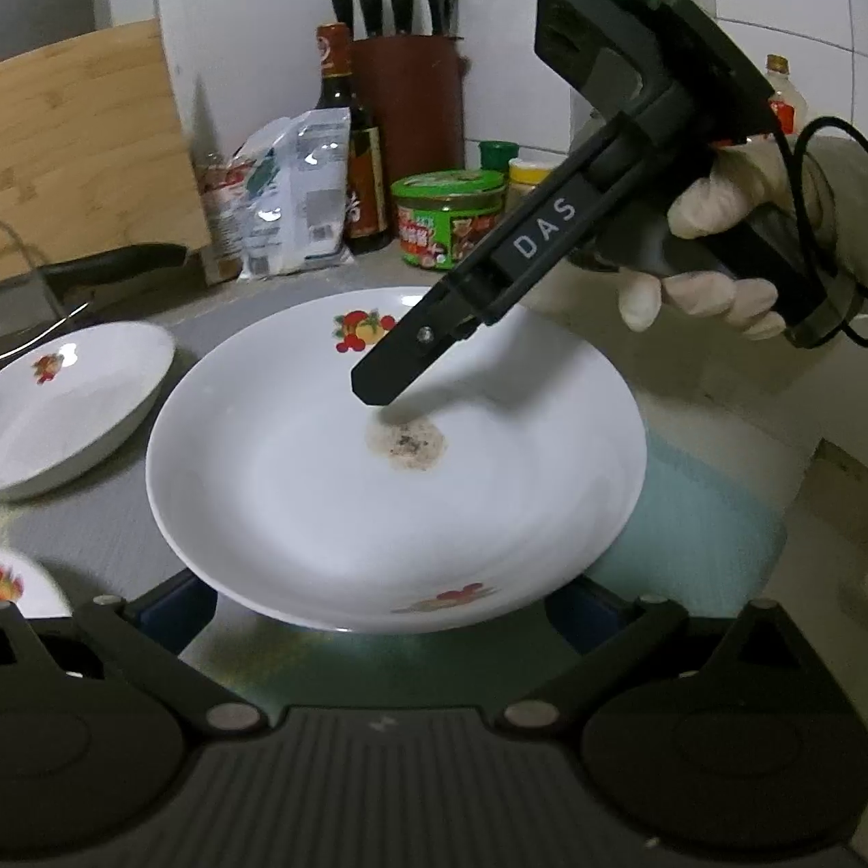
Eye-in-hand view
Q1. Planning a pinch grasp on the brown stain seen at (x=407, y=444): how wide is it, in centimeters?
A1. About 2.8 centimeters

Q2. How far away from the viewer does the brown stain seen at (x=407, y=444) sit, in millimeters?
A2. About 193 millimeters

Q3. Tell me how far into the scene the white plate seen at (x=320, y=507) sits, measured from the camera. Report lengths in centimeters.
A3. About 17.4 centimeters

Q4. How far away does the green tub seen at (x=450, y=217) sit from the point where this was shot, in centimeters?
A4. About 39.4 centimeters

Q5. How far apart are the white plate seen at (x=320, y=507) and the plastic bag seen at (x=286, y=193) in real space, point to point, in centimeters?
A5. About 35.2 centimeters

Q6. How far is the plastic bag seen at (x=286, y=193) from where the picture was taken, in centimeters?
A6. About 41.5 centimeters

